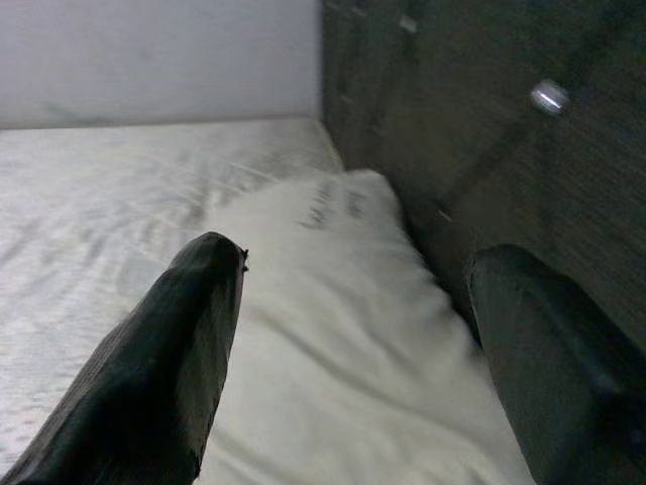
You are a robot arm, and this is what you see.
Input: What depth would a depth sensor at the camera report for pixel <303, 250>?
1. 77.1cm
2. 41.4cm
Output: 2. 41.4cm
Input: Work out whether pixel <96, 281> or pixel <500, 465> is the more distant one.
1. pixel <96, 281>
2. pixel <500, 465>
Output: 1. pixel <96, 281>
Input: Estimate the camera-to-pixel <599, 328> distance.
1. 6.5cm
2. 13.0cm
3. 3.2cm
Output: 1. 6.5cm
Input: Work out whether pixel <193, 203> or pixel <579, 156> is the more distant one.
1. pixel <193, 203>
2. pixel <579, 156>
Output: 1. pixel <193, 203>
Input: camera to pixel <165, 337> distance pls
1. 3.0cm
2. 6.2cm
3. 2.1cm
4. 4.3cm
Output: 2. 6.2cm
